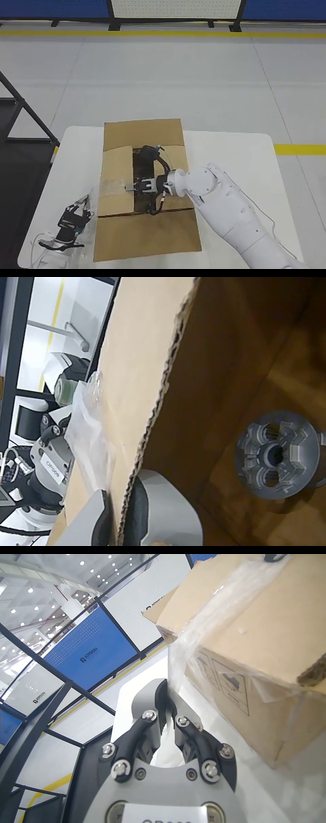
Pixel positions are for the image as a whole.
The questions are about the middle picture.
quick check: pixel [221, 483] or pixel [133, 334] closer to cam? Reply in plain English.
Pixel [221, 483] and pixel [133, 334] differ in depth, and the closer of them is pixel [133, 334].

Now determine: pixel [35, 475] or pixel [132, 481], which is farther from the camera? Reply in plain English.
Comparing pixel [35, 475] with pixel [132, 481], the object at greater depth is pixel [35, 475].

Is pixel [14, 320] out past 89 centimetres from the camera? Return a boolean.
False

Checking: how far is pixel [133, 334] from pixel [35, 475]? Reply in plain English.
Measured in 3D, the distance from pixel [133, 334] to pixel [35, 475] is 24.9 centimetres.

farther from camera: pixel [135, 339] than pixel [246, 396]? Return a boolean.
False

